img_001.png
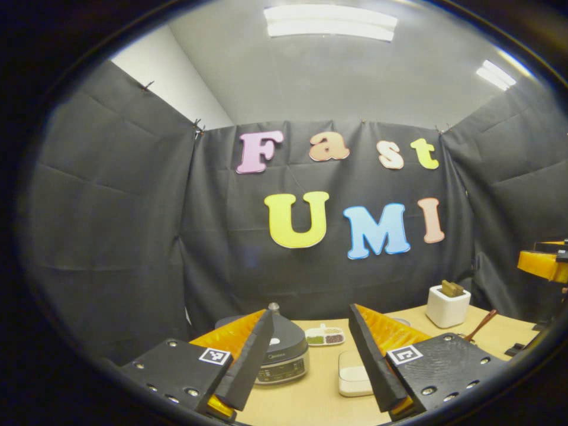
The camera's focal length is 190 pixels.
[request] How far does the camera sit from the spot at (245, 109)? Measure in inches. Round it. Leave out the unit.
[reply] 91
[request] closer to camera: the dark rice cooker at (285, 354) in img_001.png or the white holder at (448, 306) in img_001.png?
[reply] dark rice cooker
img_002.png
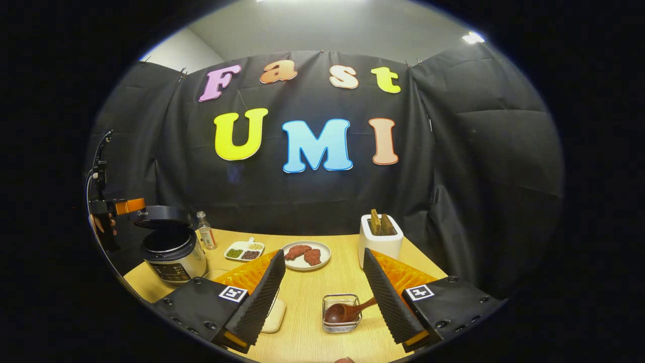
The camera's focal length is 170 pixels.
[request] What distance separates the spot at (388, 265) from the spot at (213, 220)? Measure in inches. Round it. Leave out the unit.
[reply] 39
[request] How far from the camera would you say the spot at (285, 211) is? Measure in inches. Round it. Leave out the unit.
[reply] 33
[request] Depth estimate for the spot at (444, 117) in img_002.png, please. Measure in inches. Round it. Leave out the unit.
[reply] 29
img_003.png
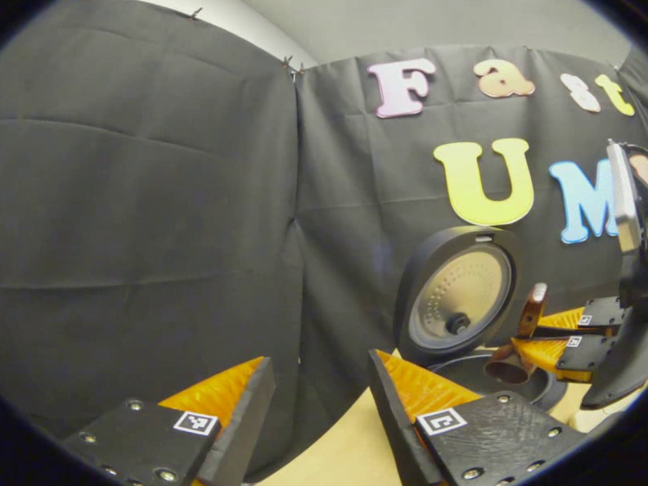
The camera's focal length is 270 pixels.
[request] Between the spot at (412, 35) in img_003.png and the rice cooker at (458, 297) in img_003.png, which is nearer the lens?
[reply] rice cooker at (458, 297) in img_003.png
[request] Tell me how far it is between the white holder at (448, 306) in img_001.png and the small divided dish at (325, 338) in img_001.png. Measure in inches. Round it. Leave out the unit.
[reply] 20
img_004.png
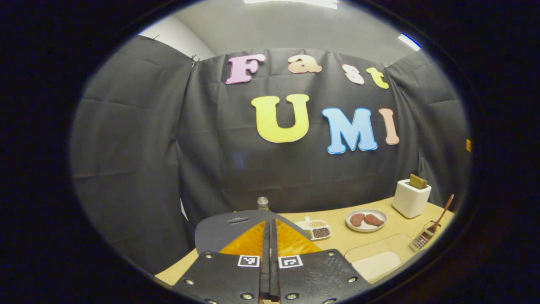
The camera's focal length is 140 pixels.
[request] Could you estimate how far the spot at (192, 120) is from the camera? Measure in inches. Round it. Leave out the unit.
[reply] 30
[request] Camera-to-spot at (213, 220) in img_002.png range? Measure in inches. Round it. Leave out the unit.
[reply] 30
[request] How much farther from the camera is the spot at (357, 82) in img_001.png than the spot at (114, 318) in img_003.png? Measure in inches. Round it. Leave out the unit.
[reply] 49
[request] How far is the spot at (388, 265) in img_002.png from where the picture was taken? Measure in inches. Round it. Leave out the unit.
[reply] 4
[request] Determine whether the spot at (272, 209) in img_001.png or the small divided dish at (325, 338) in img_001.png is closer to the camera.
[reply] small divided dish at (325, 338) in img_001.png
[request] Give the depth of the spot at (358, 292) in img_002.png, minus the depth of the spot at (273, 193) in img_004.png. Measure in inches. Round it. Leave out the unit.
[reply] -14
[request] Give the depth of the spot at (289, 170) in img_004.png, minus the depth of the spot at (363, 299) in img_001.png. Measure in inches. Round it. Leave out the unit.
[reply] -4
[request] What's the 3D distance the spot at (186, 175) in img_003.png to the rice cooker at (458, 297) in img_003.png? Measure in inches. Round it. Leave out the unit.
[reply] 27
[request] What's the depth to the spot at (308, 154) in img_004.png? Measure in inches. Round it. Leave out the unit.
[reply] 27
